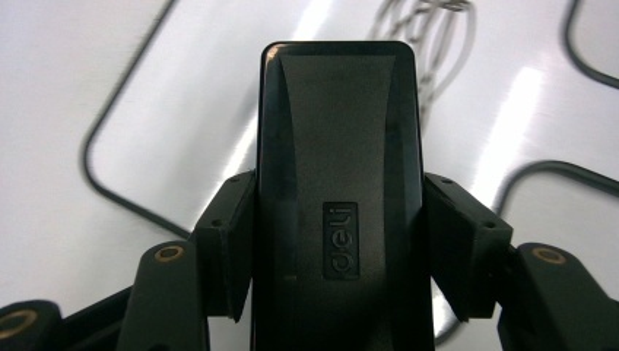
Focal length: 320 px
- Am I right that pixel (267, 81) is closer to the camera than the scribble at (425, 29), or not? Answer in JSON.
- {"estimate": true}
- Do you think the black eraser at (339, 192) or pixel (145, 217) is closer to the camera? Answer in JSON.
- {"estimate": "black eraser at (339, 192)"}
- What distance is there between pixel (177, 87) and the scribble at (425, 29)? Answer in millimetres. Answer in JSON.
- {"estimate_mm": 109}
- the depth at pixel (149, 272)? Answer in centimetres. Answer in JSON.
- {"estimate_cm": 5.8}
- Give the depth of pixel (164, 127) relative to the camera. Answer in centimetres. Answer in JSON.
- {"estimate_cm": 13.4}
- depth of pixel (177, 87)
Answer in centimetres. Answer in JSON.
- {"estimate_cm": 13.7}
